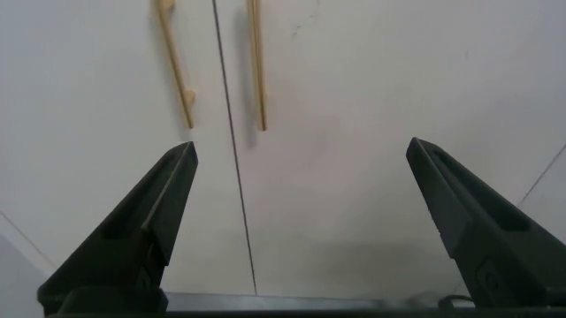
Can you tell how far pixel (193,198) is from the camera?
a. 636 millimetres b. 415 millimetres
b
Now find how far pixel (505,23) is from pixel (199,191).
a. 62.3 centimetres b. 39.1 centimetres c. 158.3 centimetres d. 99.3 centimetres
b
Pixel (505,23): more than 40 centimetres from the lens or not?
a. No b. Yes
a
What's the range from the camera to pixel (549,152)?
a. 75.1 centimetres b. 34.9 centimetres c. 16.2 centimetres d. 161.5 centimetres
b
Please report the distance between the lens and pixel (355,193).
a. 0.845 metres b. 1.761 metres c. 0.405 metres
c
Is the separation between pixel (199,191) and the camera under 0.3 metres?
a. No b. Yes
a
